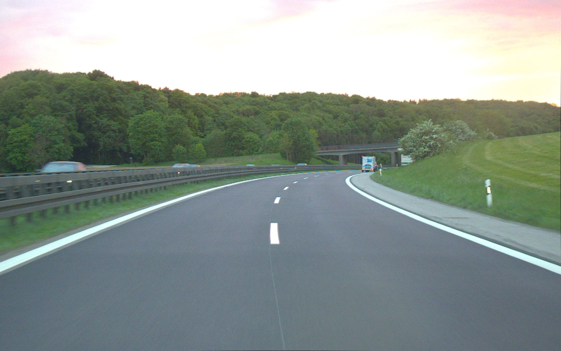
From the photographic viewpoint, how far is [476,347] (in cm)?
837

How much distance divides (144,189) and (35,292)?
2307 centimetres

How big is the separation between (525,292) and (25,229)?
10561mm

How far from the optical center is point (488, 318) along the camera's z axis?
9.89m

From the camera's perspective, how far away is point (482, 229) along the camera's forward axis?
22771mm

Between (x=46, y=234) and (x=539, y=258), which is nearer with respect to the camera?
(x=539, y=258)

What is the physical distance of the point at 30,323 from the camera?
9250 mm

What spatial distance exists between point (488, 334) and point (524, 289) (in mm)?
3310

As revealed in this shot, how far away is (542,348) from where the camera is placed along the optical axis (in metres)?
8.23

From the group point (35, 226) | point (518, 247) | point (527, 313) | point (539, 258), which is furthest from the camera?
point (35, 226)

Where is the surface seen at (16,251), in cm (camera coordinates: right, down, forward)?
(-421, 127, 1607)

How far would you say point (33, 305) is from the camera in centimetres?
1042

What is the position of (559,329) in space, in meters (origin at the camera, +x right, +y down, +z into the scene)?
(2.59, 1.45, 9.24)

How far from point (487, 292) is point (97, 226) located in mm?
12400

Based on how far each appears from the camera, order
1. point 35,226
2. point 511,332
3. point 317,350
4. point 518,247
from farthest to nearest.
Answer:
point 35,226
point 518,247
point 511,332
point 317,350

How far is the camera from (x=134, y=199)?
34.2 metres

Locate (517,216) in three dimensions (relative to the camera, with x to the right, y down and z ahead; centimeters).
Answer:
(642, 119, 2688)

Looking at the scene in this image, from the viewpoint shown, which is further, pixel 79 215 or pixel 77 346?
pixel 79 215

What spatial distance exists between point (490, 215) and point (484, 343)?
65.7 ft

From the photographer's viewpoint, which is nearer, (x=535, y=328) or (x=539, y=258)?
(x=535, y=328)

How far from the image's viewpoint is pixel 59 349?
802 cm

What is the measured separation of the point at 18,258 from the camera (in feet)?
49.5

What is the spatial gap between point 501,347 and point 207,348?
95.6 inches
